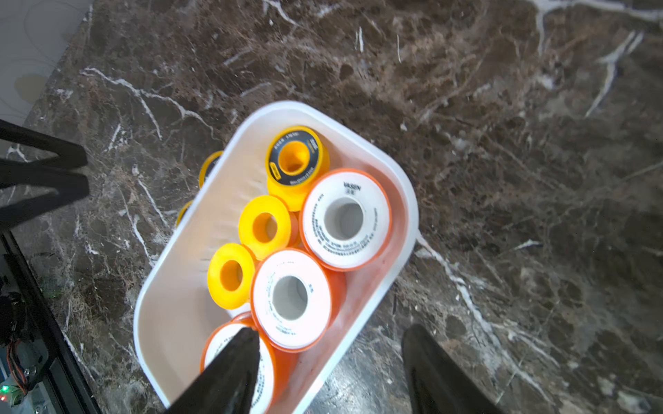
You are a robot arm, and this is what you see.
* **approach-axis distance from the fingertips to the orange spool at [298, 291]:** 3.0 inches
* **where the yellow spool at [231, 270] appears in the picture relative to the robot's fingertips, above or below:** above
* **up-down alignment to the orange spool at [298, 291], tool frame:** 2.1 inches down
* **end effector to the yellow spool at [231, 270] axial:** 4.7 inches
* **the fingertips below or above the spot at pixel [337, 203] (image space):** below
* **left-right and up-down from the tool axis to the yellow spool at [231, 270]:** 4.0 inches to the left, then 2.8 inches down
